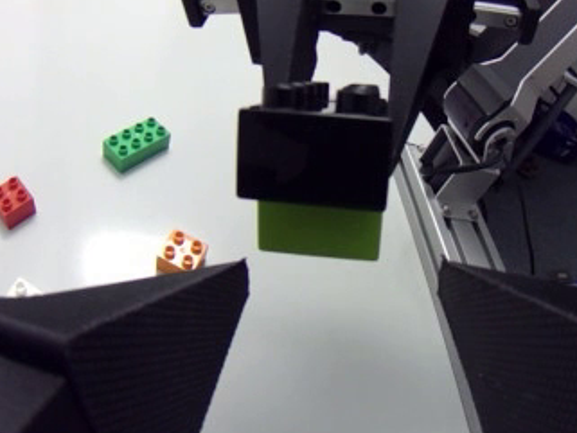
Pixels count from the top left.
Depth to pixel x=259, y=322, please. 31.6 cm.
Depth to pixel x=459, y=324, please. 9.9 cm.
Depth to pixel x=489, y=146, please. 35.3 cm.
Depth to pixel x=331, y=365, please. 30.9 cm.
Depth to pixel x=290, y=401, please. 28.0 cm.
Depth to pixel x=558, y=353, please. 5.5 cm.
